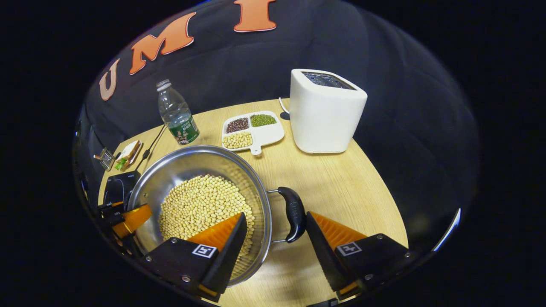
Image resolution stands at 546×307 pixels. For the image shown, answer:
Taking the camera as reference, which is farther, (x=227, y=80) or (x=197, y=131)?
(x=227, y=80)

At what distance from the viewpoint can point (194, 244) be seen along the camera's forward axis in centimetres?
6.3

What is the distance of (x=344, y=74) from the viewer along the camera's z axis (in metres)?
0.48

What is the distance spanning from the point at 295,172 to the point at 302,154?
5.3 centimetres

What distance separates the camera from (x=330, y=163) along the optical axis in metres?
0.26

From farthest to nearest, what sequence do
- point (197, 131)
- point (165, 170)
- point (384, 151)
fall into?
point (384, 151)
point (197, 131)
point (165, 170)

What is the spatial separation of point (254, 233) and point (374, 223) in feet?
0.65

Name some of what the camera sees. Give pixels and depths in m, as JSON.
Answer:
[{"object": "divided dish", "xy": [251, 130], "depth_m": 0.324}]

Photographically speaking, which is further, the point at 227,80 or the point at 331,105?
the point at 227,80

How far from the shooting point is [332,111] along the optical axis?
7.67 inches

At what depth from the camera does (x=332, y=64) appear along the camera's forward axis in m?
0.43

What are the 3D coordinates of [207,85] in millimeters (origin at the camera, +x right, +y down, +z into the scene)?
(-275, -333, 439)

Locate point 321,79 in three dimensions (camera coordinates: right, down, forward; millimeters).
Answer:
(112, -205, 259)

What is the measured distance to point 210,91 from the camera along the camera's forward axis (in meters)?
0.47

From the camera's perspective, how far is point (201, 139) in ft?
0.93

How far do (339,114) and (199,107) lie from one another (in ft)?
1.86

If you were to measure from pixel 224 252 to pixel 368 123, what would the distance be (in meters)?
0.76

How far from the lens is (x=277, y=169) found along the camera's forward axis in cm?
25.8
